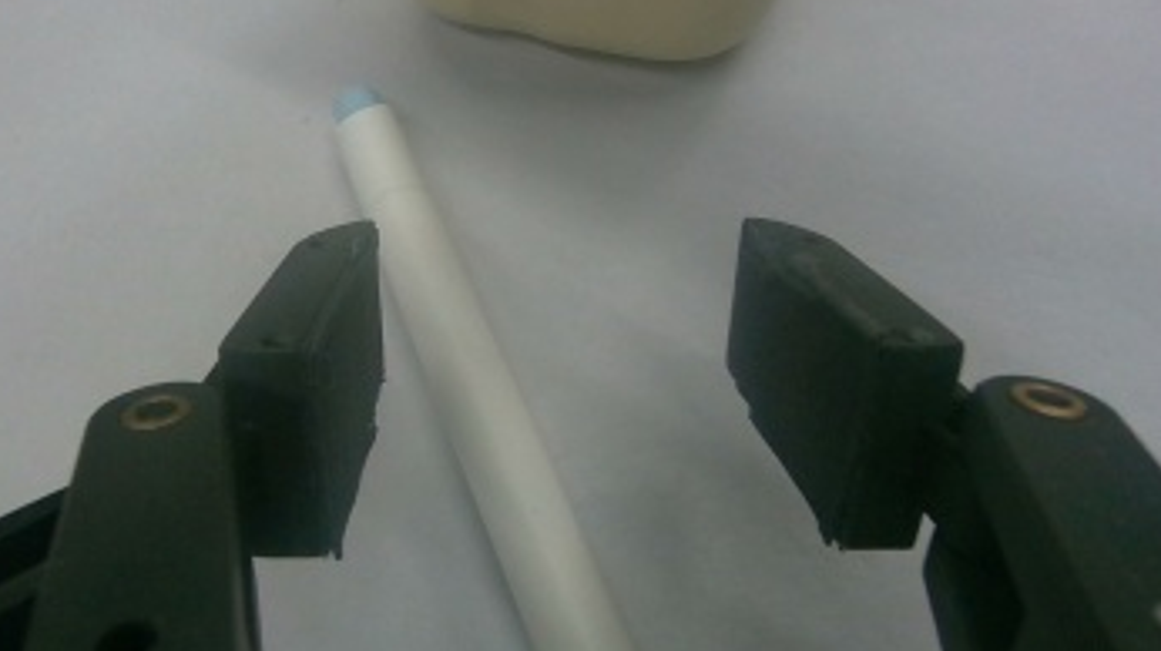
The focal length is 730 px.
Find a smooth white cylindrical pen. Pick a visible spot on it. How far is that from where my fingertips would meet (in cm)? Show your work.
Where the fingertips would meet: pixel (563, 324), depth ~ 11.2 cm
Smooth white cylindrical pen: pixel (582, 645), depth ~ 9.9 cm
Ahead = object depth - fingertip depth = 9.9 - 11.2 = -1.3 cm
Right of the fingertips ~ 0.2 cm
Down from the fingertips ~ 4.3 cm
Straight-line distance = sqrt(ahead**2 + right**2 + down**2) = sqrt((-1.3)**2 + 0.2**2 + 4.3**2) = 4.5 cm
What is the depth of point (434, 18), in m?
0.166
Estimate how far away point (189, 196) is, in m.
0.148
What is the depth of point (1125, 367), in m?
0.117
